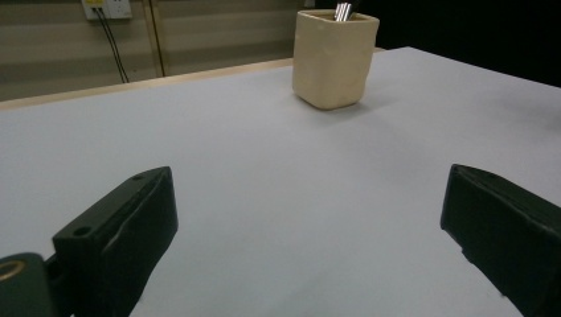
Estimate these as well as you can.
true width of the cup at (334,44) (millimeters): 95
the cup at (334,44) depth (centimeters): 32.1
